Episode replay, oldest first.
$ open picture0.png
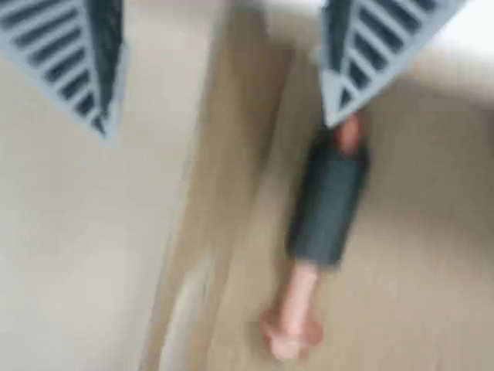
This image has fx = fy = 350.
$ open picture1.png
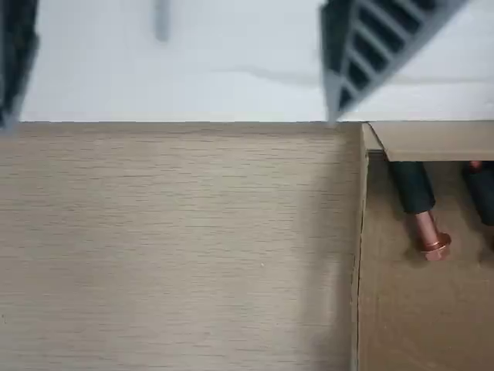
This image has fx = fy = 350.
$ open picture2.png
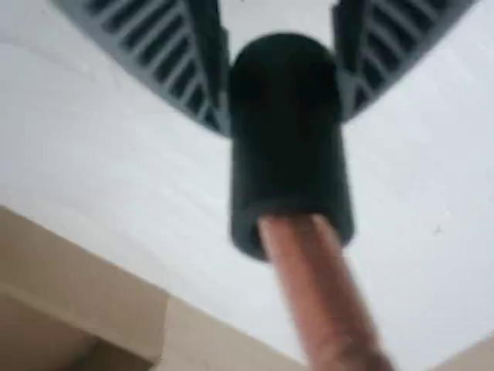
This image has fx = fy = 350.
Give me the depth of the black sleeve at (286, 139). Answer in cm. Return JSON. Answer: {"result_cm": 10.4}
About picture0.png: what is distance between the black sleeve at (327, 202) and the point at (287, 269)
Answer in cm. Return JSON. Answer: {"result_cm": 4.2}
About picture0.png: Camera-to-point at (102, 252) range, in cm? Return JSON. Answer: {"result_cm": 20.7}
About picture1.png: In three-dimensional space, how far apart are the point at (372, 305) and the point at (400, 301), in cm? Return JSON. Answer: {"result_cm": 2.2}
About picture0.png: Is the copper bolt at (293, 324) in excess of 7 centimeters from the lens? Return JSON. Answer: {"result": true}
